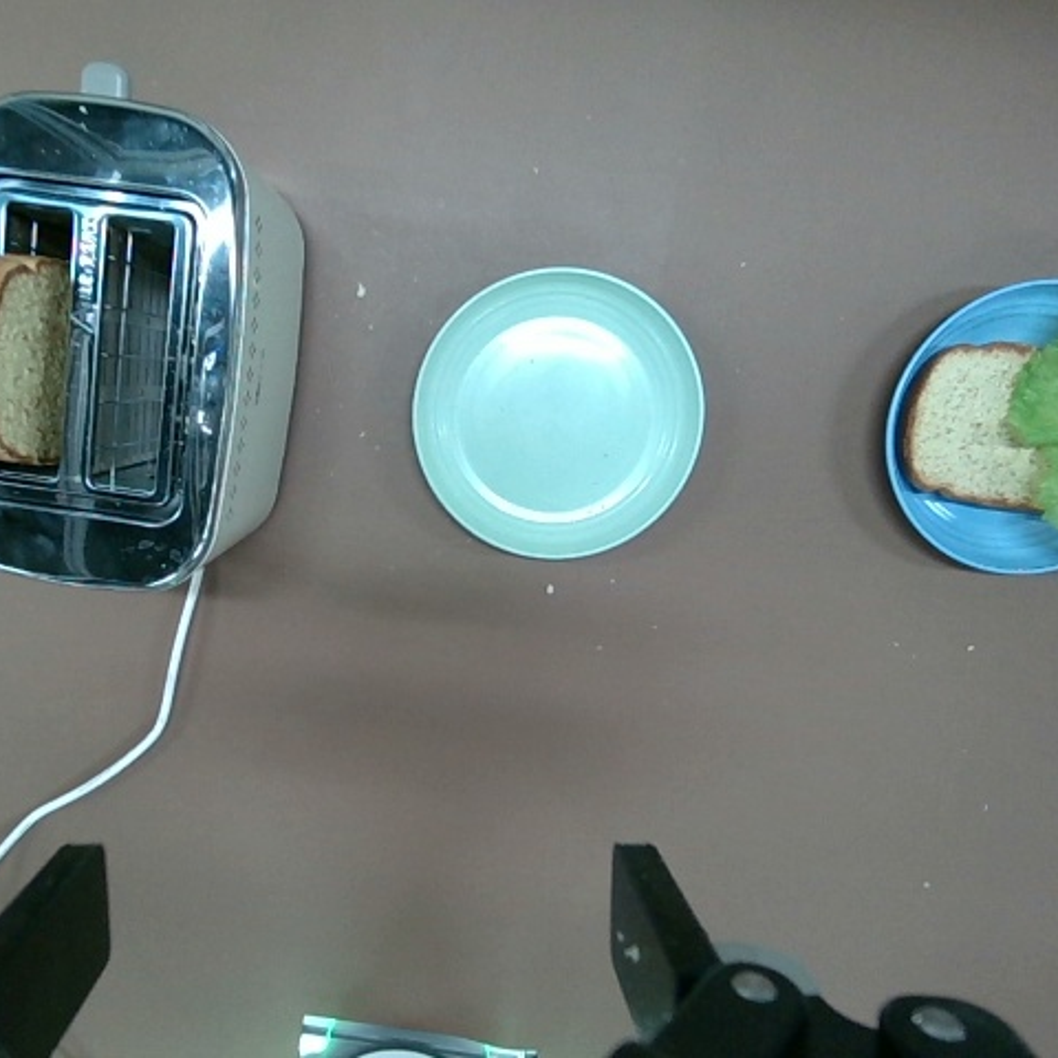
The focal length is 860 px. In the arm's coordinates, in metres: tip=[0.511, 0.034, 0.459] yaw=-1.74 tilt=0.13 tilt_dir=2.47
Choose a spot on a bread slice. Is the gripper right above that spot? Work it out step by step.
Bread slice: at (9, 342)
Spot straight below the gripper: (443, 497)
Offset right in the picture ~ -0.203 m
Offset up in the picture ~ 0.106 m
Picture right, in the arm's axes = (cos(yaw), sin(yaw)) = (cos(-1.74), sin(-1.74)) = (-0.168, -0.986)
Picture up, in the arm's axes = (-sin(yaw), cos(yaw)) = (0.986, -0.168)
Move = offset right * picture right + offset up * picture up = -0.203 * (-0.168, -0.986) + 0.106 * (0.986, -0.168) = (0.139, 0.182) m
Target = tip + move = (0.511, 0.034) + (0.139, 0.182) = (0.650, 0.216) m
Distance to move = sqrt(0.139**2 + 0.182**2) = 0.229 m
Lined up (within 0.02 m)? 0.229 >= 0.02, so no
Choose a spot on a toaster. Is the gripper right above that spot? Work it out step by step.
Toaster: at (177, 243)
Spot straight below the gripper: (443, 497)
Offset right in the picture ~ -0.125 m
Offset up in the picture ~ 0.153 m
Picture right, in the arm's axes = (cos(yaw), sin(yaw)) = (cos(-1.74), sin(-1.74)) = (-0.168, -0.986)
Picture up, in the arm's axes = (-sin(yaw), cos(yaw)) = (0.986, -0.168)
Move = offset right * picture right + offset up * picture up = -0.125 * (-0.168, -0.986) + 0.153 * (0.986, -0.168) = (0.172, 0.098) m
Target = tip + move = (0.511, 0.034) + (0.172, 0.098) = (0.683, 0.132) m
Distance to move = sqrt(0.172**2 + 0.098**2) = 0.198 m
Lined up (within 0.02 m)? 0.198 >= 0.02, so no
